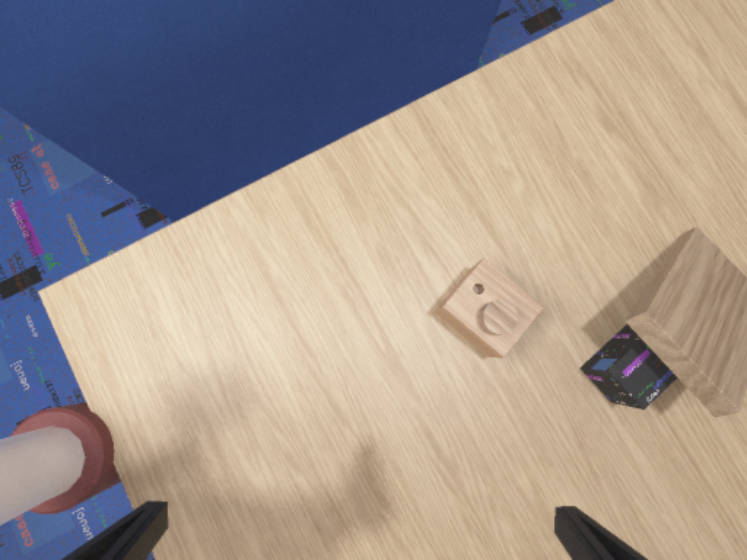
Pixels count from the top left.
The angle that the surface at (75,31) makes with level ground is 90°.
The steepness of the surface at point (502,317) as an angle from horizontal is 0°.
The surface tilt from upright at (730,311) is 60°.
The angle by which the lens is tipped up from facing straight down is 9°.
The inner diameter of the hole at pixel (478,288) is 0.010 m.
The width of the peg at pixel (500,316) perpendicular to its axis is 0.028 m.
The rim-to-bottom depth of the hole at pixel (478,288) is 0.015 m.
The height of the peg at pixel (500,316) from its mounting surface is 0.019 m.
